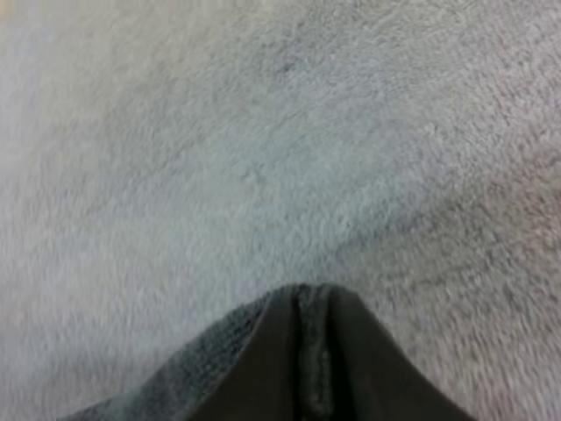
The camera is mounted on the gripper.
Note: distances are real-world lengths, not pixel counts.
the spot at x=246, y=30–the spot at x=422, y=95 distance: 10 centimetres.
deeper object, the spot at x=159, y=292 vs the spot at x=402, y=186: The spot at x=159, y=292.
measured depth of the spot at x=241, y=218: 24 centimetres.
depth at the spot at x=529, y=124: 17 centimetres.
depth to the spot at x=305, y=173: 22 centimetres.
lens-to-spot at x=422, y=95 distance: 20 centimetres.
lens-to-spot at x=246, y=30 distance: 26 centimetres.
